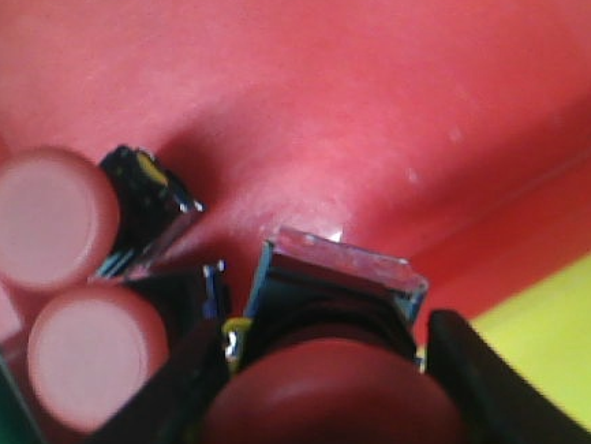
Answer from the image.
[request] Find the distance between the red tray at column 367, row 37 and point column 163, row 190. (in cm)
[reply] 9.3
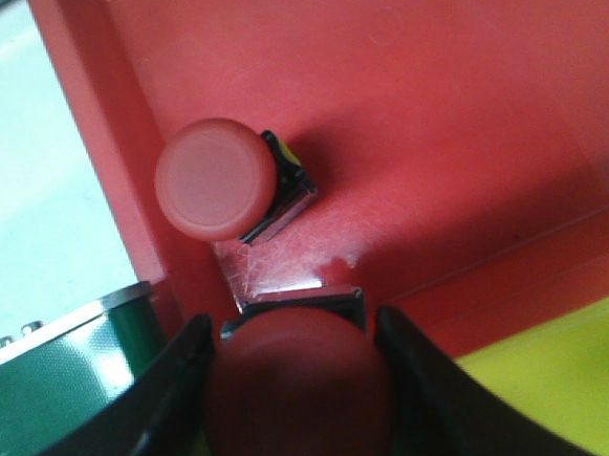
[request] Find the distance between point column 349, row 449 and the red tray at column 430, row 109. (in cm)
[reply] 16.8
